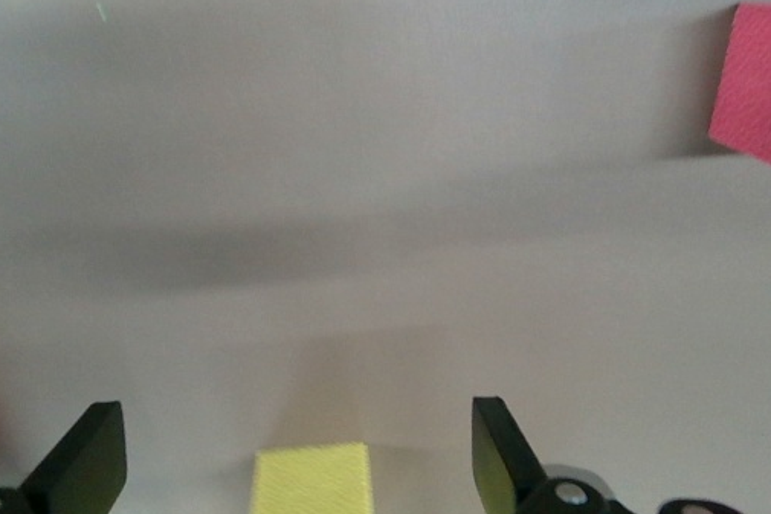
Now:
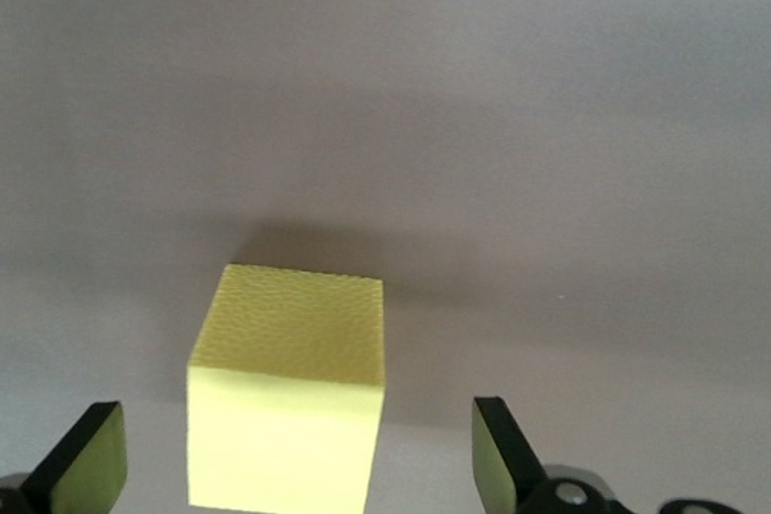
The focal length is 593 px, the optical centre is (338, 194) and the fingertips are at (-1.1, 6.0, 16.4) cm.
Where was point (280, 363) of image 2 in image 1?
out of view
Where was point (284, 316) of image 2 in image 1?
[301, 490]
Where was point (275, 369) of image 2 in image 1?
out of view
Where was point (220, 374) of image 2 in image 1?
out of view
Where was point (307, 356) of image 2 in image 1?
out of view
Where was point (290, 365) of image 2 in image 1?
out of view
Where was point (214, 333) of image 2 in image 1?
out of view
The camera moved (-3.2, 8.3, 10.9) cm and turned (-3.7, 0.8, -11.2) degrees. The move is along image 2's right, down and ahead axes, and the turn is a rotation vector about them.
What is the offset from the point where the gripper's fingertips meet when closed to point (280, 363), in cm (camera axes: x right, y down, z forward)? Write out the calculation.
Match in image 1: out of view, so can't triangulate
Depth ≈ 17.7 cm
Right of the camera = (x - centre x) × depth / focal length = (280 - 338) × 17.7 / 593 = -1.7 cm
Down from the camera = (y - centre y) × depth / focal length = (363 - 194) × 17.7 / 593 = 5.0 cm
From the fingertips = (right, down, depth) - fingertips = (-1.7, 5.0, 17.7) - (-1.1, 6.0, 16.4) = (-0.6, -1.0, 1.3) cm
Between the fingers? maybe
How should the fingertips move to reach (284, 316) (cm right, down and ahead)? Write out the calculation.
Match in image 1: (301, 490)
Lens distortion: small
Corrected for the turn = (301, 490) rotated by (3.7, -0.8, 11.2) degrees = (242, 431)
Parallax in y = 431 - 316 = 115 px
Pixels from centre = 431 - 194 = 237 px
Depth = (focal length × move down - pixels from centre × move ahead) / parallax = (593 × 8.3 - 237 × 10.9) / 115 = (4921.9 - 2583.3) / 115 = 2338.6 / 115 = 20.3 cm
Right of the camera = (x - centre x) × depth / focal length = (284 - 338) × 20.3 / 593 = -1.8 cm
Down from the camera = (y - centre y) × depth / focal length = (316 - 194) × 20.3 / 593 = 4.2 cm
From the fingertips = (right, down, depth) - fingertips = (-1.8, 4.2, 20.3) - (-1.1, 6.0, 16.4) = (-0.7, -1.8, 3.9) cm
Between the fingers? no
